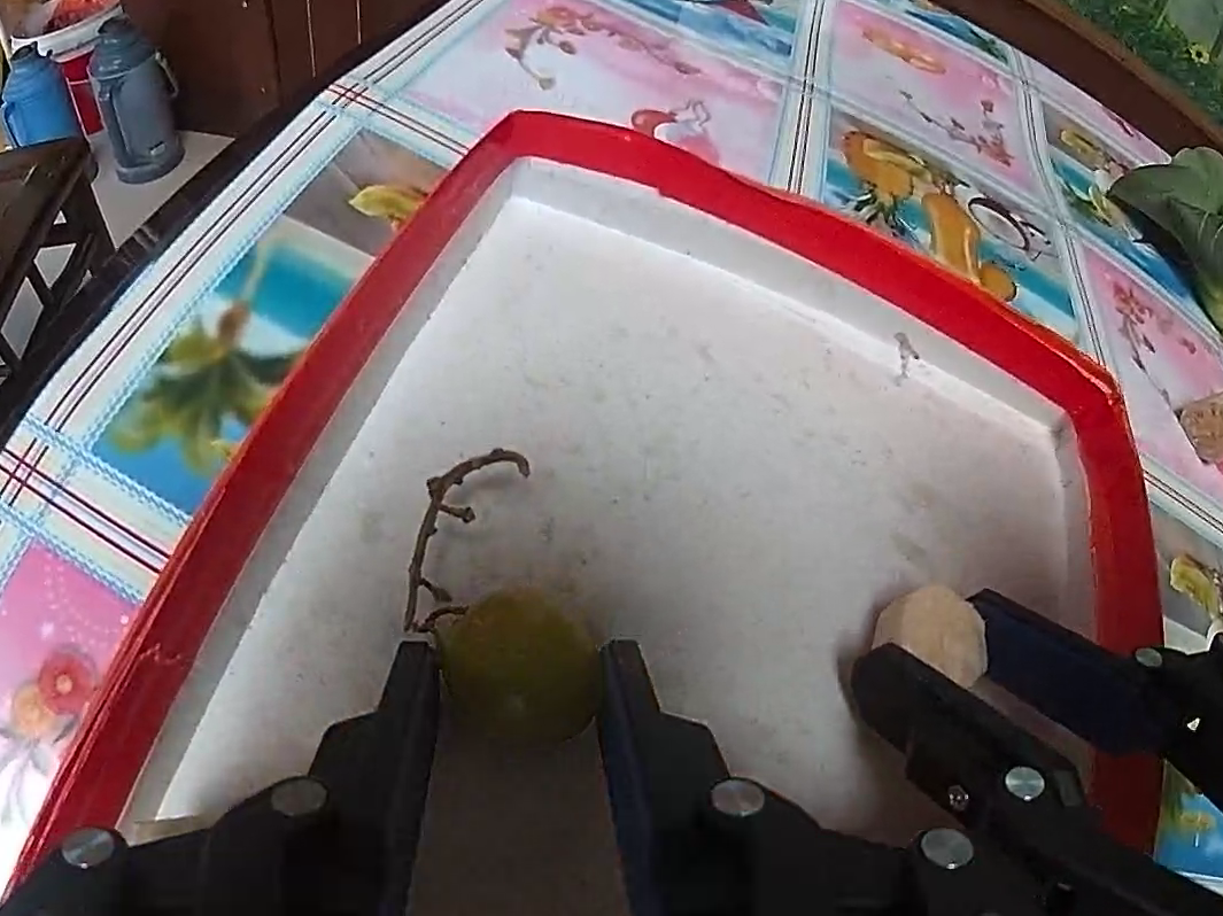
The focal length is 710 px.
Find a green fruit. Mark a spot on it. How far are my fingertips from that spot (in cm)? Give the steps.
Where the fingertips would meet: pixel (512, 664), depth ≈ 13.1 cm
Green fruit: pixel (520, 666), depth ≈ 10.7 cm
Ahead = object depth − fingertip depth = 10.7 − 13.1 = -2.4 cm
Right of the fingertips ≈ 0.1 cm
Down from the fingertips ≈ -0.6 cm
Total distance = √(ahead² + right² + down²) = √((-2.4)² + 0.1² + (-0.6)²) = 2.5 cm
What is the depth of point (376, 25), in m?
1.16
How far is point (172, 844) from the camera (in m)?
0.07
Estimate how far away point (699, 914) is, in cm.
6.4
